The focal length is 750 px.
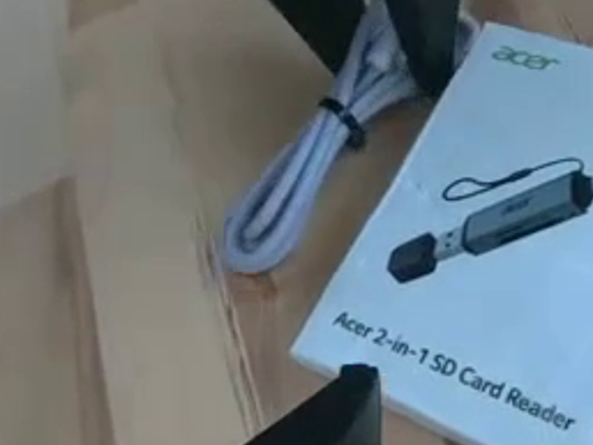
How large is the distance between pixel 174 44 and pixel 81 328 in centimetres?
11.4

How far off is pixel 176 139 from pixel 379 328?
118 millimetres

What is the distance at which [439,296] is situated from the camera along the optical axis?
18.9 cm

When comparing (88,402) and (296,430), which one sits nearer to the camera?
(296,430)

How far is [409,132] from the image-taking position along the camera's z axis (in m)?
0.238

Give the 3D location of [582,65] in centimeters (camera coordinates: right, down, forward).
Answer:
(8.1, -4.5, 20.5)

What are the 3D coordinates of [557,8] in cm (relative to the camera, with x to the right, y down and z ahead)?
(8.6, -7.2, 24.0)

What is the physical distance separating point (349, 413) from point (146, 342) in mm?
160

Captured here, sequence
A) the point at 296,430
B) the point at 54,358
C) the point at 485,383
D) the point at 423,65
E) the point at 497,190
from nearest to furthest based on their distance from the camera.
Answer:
the point at 296,430 < the point at 485,383 < the point at 497,190 < the point at 423,65 < the point at 54,358

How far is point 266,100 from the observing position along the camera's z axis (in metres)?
0.269

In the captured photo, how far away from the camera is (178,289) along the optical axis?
24.3cm

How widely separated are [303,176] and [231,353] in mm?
56

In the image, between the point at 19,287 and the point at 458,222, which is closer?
the point at 458,222

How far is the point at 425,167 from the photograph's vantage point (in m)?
0.210

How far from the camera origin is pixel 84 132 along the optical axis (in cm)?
29.5

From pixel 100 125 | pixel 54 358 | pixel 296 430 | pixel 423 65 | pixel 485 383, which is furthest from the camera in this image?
pixel 100 125

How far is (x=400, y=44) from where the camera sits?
0.738 feet

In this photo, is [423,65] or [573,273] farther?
[423,65]

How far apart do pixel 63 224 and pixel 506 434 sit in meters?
0.173

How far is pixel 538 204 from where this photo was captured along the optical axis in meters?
0.190

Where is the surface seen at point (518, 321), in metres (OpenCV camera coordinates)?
(0.054, 0.024, 0.177)

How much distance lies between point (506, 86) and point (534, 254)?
0.056 m

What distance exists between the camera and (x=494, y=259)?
7.37 inches
